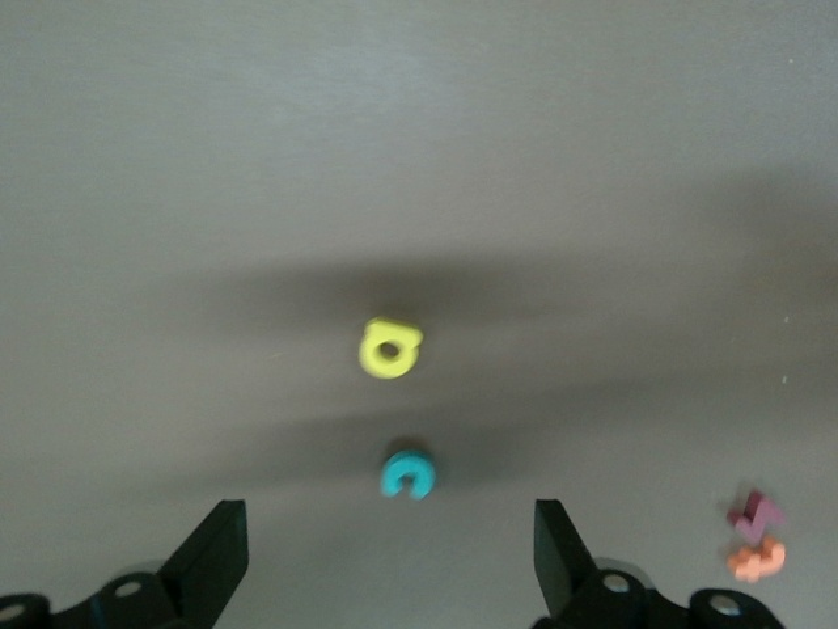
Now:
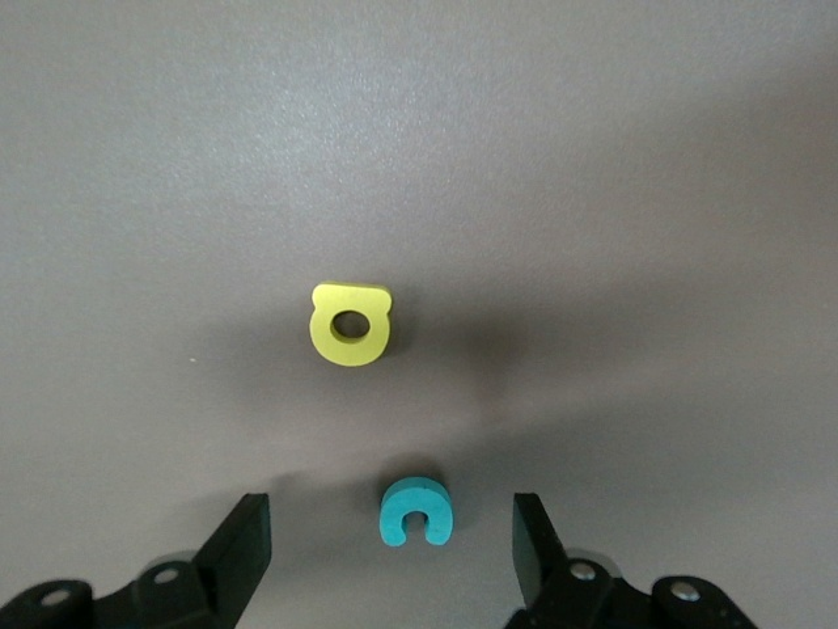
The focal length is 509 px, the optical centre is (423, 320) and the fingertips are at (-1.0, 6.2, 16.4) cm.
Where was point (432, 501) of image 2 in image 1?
[420, 468]
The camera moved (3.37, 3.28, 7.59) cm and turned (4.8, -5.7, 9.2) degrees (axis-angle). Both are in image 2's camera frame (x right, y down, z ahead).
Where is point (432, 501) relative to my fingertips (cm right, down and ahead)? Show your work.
In image 1: (420, 468)
Lens distortion: small
With the camera's turn undone = (420, 468) rotated by (-4.8, 5.7, -9.2) degrees = (499, 511)
Disparity in x = 499 - 432 = 67 px
Pixels from centre = 499 - 423 = 76 px
Depth = (focal length · move right - pixels from centre · move ahead) / disparity = (509 · 3.37 - 76 · 7.59) / 67 = (1715.33 - 576.84) / 67 = 1138.49 / 67 = 17.0 cm
Right of the camera = (x - centre x) · depth / focal length = (432 - 423) · 17.0 / 509 = 0.3 cm
Down from the camera = (y - centre y) · depth / focal length = (501 - 320) · 17.0 / 509 = 6.0 cm
From the fingertips = (right, down, depth) - fingertips = (0.3, 6.0, 17.0) - (-1.0, 6.2, 16.4) = (1.3, -0.2, 0.6) cm
Between the fingers? maybe
